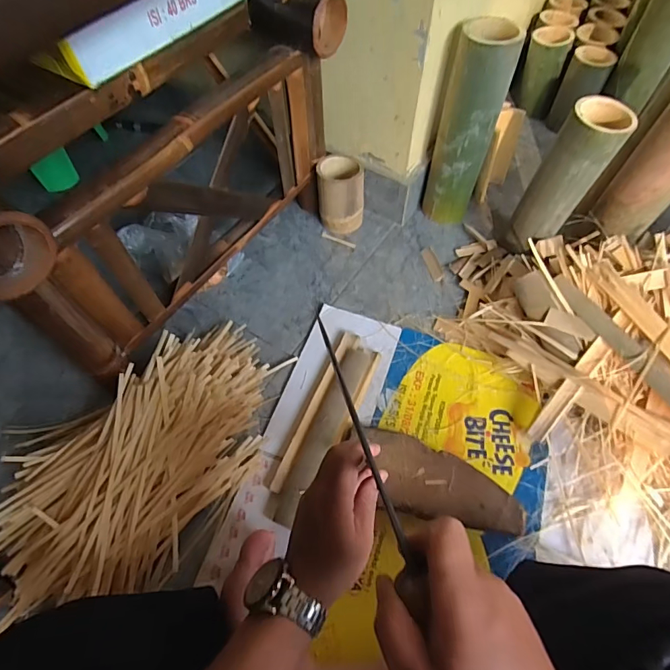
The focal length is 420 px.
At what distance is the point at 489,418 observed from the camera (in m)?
0.648

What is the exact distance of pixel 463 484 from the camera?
0.568 meters

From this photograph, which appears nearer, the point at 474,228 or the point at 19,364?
the point at 19,364

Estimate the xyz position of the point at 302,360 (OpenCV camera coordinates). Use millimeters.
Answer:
(-53, 41, 695)

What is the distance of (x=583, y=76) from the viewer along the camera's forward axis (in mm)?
941

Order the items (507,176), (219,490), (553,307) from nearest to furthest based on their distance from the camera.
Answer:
(219,490), (553,307), (507,176)

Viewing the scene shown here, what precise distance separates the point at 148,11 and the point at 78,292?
0.325m

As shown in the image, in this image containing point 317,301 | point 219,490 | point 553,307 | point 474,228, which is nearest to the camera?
point 219,490

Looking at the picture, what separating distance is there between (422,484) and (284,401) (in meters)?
0.238

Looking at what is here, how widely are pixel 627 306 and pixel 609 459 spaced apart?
0.227 metres

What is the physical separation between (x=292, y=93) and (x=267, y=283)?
1.027 ft

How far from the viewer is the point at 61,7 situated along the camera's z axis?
1.149 feet

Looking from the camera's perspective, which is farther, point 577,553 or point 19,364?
point 19,364

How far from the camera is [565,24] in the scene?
3.208 ft

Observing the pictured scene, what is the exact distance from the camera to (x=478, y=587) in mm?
237

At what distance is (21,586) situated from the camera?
493 millimetres

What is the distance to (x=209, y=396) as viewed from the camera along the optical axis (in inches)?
23.33

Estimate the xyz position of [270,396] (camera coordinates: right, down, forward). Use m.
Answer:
(-0.101, 0.097, 0.664)

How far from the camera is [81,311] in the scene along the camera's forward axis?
1.660ft

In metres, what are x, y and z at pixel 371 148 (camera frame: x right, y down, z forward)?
(0.068, -0.344, 0.781)

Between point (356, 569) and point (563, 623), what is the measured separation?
18.7cm

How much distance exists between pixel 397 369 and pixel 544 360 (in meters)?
0.224

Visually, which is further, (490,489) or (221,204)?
(221,204)
